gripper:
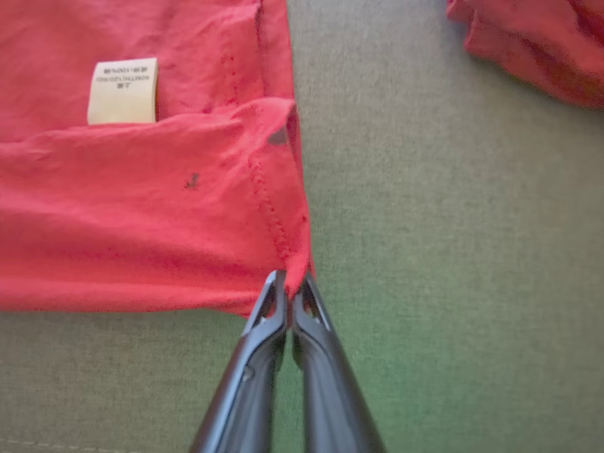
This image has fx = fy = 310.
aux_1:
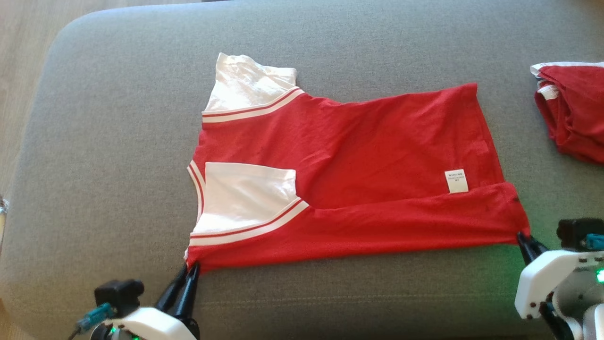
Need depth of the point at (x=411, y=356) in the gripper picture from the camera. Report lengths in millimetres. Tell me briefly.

129 mm from the camera.

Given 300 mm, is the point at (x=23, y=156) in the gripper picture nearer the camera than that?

yes

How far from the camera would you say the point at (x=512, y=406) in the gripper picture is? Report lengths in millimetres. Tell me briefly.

Somewhere near 128 mm.

